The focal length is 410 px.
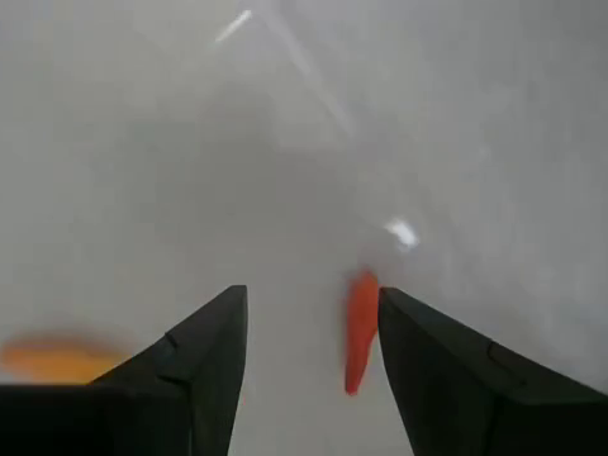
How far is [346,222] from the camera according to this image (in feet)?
0.640

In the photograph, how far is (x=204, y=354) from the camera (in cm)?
6.6

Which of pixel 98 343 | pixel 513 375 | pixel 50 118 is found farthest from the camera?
pixel 98 343

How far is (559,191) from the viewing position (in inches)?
8.29

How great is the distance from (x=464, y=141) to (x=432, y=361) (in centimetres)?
14.2

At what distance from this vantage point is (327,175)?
188 mm

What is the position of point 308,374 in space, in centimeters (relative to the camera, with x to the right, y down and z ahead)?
(0.2, 7.6, 21.4)

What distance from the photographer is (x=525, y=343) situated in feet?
0.761

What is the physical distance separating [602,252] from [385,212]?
12.3cm

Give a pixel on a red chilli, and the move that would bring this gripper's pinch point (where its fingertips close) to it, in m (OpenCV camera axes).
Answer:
(360, 332), offset (0.025, 0.034, 0.102)

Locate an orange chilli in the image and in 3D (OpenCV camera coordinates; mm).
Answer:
(48, 359), at (-121, 62, 185)

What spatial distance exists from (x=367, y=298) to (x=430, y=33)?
0.407 feet

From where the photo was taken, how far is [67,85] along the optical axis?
6.27 inches

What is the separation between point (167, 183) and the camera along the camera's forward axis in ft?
0.577

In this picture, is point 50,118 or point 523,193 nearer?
point 50,118

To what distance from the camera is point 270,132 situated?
0.585 feet

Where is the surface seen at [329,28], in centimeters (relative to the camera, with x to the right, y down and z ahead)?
(1.1, -8.3, 17.2)

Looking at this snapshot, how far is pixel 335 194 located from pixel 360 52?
0.062 m

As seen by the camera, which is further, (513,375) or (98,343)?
(98,343)
